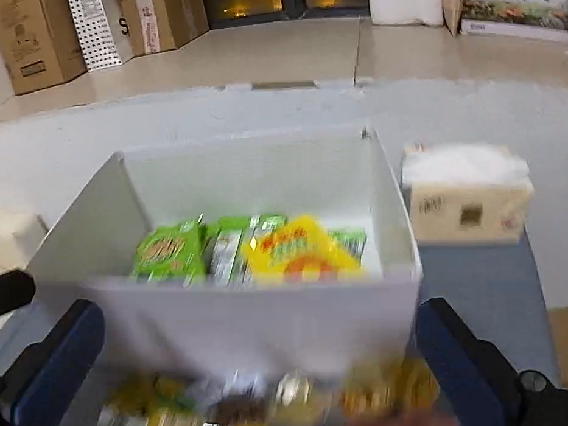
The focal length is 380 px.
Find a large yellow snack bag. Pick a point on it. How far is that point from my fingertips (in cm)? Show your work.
Where the fingertips would meet: pixel (259, 298), depth ≈ 12.9 cm
Large yellow snack bag: pixel (298, 251), depth ≈ 34.7 cm
Ahead = object depth - fingertip depth = 34.7 - 12.9 = 21.8 cm
Right of the fingertips ≈ 3.8 cm
Down from the fingertips ≈ 1.6 cm
Straight-line distance = √(ahead² + right² + down²) = √(21.8² + 3.8² + 1.6²) = 22.2 cm
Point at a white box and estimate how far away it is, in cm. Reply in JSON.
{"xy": [335, 176], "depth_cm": 39.3}
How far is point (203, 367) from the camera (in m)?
0.275
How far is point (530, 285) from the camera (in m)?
0.288
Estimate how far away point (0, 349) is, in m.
0.327
